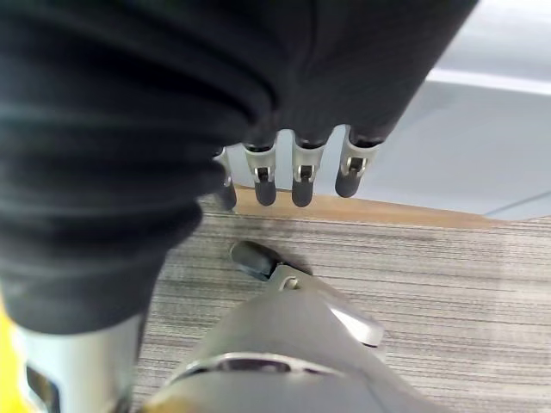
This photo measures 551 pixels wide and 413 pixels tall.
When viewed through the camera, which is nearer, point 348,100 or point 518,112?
point 348,100

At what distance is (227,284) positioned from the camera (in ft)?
1.833

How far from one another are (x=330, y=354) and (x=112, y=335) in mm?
113

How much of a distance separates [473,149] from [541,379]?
0.613 meters

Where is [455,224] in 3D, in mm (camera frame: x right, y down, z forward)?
(395, 9, 559)

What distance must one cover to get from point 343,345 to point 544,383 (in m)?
0.647

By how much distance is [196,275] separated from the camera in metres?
0.563

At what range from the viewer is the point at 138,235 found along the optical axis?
0.062 metres

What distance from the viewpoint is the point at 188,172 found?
0.209 ft

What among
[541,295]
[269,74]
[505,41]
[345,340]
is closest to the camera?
[269,74]

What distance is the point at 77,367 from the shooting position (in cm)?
6.6

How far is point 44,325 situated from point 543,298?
791mm

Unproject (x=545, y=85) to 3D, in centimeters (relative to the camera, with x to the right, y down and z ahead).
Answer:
(13.3, -6.3, 12.5)

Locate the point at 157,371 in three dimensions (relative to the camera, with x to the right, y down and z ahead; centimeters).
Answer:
(-21.1, 30.6, 55.0)

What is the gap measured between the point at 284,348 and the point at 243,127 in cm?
11.9

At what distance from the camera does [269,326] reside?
17.7 centimetres

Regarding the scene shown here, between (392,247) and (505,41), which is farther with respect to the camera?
(392,247)

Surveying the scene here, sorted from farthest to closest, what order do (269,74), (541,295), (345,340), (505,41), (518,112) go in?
(541,295) → (345,340) → (518,112) → (505,41) → (269,74)

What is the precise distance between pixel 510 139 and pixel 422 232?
429 mm

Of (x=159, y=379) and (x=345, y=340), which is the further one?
(x=159, y=379)

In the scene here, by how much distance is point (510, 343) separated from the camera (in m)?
0.527

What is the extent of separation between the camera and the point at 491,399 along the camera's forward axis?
0.515 metres

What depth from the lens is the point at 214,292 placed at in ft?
1.832
